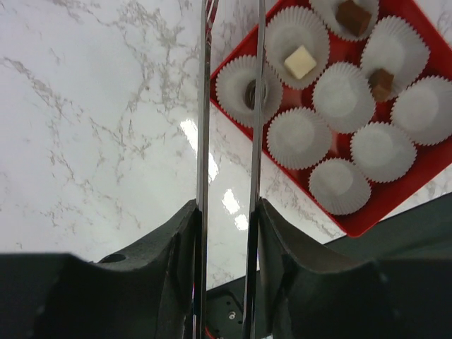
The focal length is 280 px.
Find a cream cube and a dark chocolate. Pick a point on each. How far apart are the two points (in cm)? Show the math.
Cream cube: at (300, 63), depth ≈ 31.1 cm
Dark chocolate: at (380, 80), depth ≈ 30.2 cm
Gap in the image plane ≈ 8.9 cm
Depth gap = 31.1 - 30.2 = 0.9 cm
Straight-line distance = √(gap in the image plane² + depth gap²) = √(8.9² + 0.9²) = 8.9 cm
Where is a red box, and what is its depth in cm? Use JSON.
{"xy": [433, 159], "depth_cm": 31.4}
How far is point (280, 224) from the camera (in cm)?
10.8
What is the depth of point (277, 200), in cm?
38.0
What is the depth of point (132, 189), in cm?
38.3
